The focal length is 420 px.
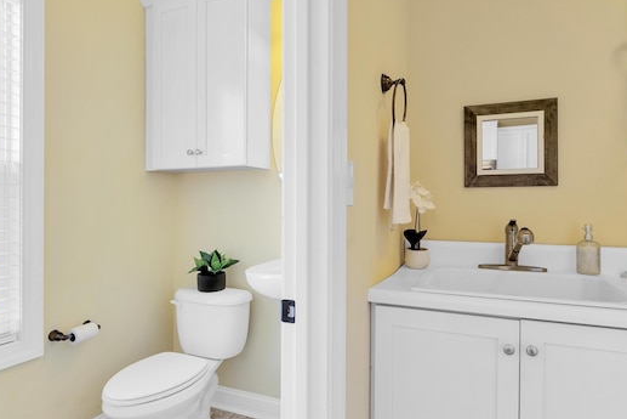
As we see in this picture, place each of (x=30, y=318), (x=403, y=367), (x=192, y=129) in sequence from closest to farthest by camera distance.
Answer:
(x=403, y=367), (x=30, y=318), (x=192, y=129)

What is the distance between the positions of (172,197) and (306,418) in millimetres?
1805

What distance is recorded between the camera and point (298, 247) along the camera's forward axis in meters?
1.07

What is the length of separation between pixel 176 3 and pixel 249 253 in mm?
1429

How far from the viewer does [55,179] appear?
1.89m

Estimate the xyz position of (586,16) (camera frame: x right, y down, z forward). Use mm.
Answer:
(1142, -807, 1705)

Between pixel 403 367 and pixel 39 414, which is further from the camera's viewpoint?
pixel 39 414

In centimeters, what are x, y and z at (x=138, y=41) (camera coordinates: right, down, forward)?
(-98, -94, 229)

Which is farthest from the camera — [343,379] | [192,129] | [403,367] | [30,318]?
[192,129]

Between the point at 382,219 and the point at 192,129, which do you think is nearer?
the point at 382,219

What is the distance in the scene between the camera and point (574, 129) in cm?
175

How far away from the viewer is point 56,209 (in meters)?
1.90

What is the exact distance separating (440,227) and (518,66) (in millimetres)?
802

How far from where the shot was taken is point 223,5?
6.94 ft

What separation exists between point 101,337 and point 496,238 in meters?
1.97

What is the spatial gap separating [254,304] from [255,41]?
4.64 feet

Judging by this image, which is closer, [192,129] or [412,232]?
[412,232]

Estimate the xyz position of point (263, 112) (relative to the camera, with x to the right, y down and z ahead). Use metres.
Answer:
(-0.26, -0.52, 2.19)

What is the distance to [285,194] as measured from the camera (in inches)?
42.4

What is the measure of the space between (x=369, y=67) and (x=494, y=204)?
926mm

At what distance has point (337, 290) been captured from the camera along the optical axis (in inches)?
43.6

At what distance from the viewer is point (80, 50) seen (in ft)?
6.49

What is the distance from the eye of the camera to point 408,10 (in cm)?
200
